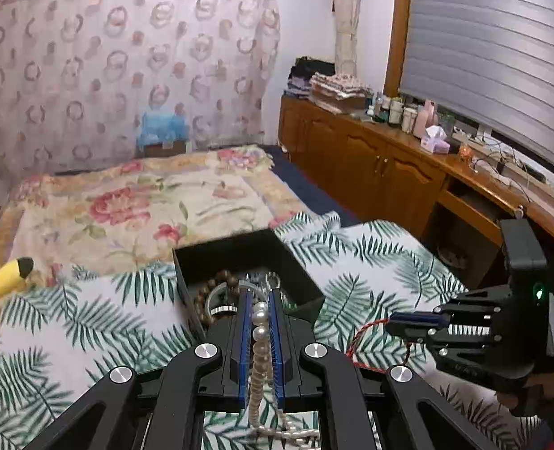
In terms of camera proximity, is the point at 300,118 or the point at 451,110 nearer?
the point at 451,110

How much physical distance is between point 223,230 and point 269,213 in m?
0.199

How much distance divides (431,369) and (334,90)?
67.25 inches

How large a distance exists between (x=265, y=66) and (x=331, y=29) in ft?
2.364

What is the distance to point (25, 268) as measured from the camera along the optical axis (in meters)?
0.466

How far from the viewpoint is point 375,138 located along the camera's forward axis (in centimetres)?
145.2

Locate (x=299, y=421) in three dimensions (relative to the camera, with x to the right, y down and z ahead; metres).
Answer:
(0.024, 0.184, 0.211)

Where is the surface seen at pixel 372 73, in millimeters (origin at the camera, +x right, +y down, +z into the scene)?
(741, -1146, 1776)

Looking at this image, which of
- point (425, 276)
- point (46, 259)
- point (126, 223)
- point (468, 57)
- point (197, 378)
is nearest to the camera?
point (197, 378)

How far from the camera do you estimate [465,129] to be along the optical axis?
1.368 m

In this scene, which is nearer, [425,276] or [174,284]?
[174,284]

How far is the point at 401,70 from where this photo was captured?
5.303 feet

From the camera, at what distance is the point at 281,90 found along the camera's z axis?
213.5 cm

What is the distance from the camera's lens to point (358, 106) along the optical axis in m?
1.699

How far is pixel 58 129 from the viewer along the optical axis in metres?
1.399

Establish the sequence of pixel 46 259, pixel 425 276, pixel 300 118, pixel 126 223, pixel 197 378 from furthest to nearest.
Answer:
pixel 300 118, pixel 126 223, pixel 46 259, pixel 425 276, pixel 197 378

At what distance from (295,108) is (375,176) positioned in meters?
0.930

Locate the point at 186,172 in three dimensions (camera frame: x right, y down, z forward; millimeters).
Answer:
(-423, -248, 1235)

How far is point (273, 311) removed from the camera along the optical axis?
10.3cm

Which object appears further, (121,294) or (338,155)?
(338,155)

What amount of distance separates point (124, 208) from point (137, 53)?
4.201 ft

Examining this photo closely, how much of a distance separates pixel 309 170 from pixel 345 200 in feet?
1.450

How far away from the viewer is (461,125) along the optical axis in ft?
4.547
